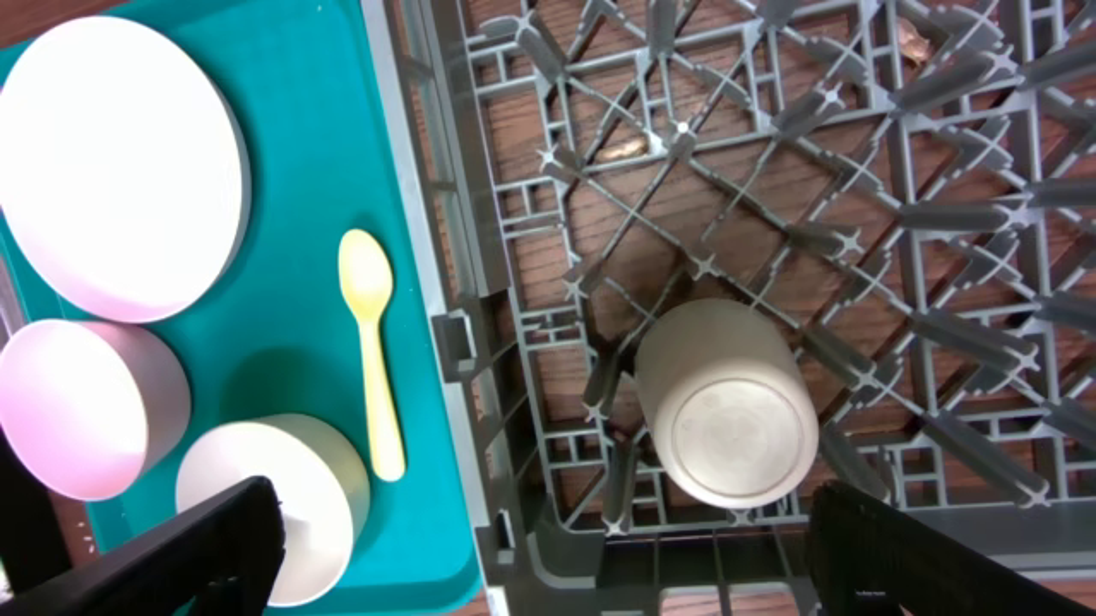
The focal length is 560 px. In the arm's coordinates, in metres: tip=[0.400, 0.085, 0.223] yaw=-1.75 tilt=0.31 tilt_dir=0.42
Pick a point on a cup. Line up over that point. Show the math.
Cup: pixel (725, 399)
Going straight down, the gripper lands at: (616, 301)
Error right in the picture ~ 0.045 m
Error up in the picture ~ -0.014 m
Picture right, in the arm's axes = (cos(yaw), sin(yaw)) = (cos(-1.75), sin(-1.75)) = (-0.178, -0.984)
Picture up, in the arm's axes = (-sin(yaw), cos(yaw)) = (0.984, -0.178)
Move = error right * picture right + error up * picture up = 0.045 * (-0.178, -0.984) + (-0.014) * (0.984, -0.178) = (-0.022, -0.042) m
New position = tip + move = (0.400, 0.085) + (-0.022, -0.042) = (0.378, 0.043) m
Length of the move = sqrt((-0.022)**2 + (-0.042)**2) = 0.047 m
Already lined up (within 0.02 m)? 0.047 >= 0.02, so no
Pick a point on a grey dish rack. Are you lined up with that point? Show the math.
Grey dish rack: pixel (983, 464)
Going straight down, the gripper lands at: (616, 301)
Error right in the picture ~ 0.157 m
Error up in the picture ~ -0.053 m
Picture right, in the arm's axes = (cos(yaw), sin(yaw)) = (cos(-1.75), sin(-1.75)) = (-0.178, -0.984)
Picture up, in the arm's axes = (-sin(yaw), cos(yaw)) = (0.984, -0.178)
Move = error right * picture right + error up * picture up = 0.157 * (-0.178, -0.984) + (-0.053) * (0.984, -0.178) = (-0.080, -0.145) m
New position = tip + move = (0.400, 0.085) + (-0.080, -0.145) = (0.320, -0.060) m
Length of the move = sqrt((-0.080)**2 + (-0.145)**2) = 0.166 m
Lined up (within 0.02 m)? 0.166 >= 0.02, so no
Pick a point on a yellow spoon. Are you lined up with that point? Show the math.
Yellow spoon: pixel (363, 262)
Going straight down, the gripper lands at: (616, 301)
Error right in the picture ~ -0.149 m
Error up in the picture ~ 0.019 m
Picture right, in the arm's axes = (cos(yaw), sin(yaw)) = (cos(-1.75), sin(-1.75)) = (-0.178, -0.984)
Picture up, in the arm's axes = (-sin(yaw), cos(yaw)) = (0.984, -0.178)
Move = error right * picture right + error up * picture up = -0.149 * (-0.178, -0.984) + 0.019 * (0.984, -0.178) = (0.045, 0.143) m
New position = tip + move = (0.400, 0.085) + (0.045, 0.143) = (0.445, 0.228) m
Length of the move = sqrt(0.045**2 + 0.143**2) = 0.150 m
Lined up (within 0.02 m)? 0.150 >= 0.02, so no
